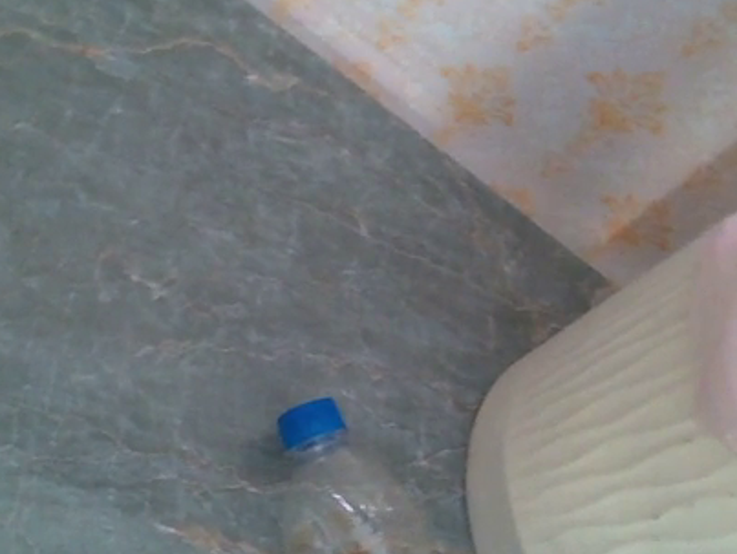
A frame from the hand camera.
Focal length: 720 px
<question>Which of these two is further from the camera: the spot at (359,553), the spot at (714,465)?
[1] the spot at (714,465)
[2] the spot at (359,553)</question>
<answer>[2] the spot at (359,553)</answer>
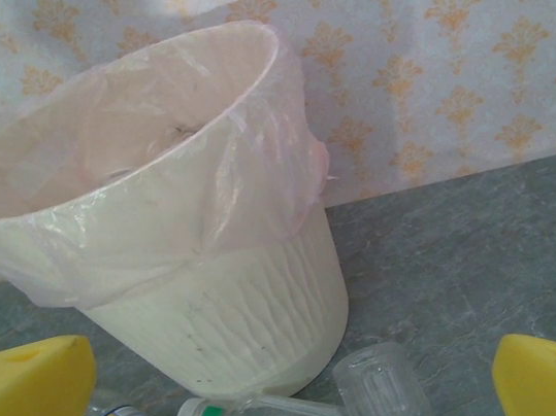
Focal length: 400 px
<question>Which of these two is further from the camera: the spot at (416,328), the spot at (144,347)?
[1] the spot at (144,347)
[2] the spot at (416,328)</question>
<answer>[2] the spot at (416,328)</answer>
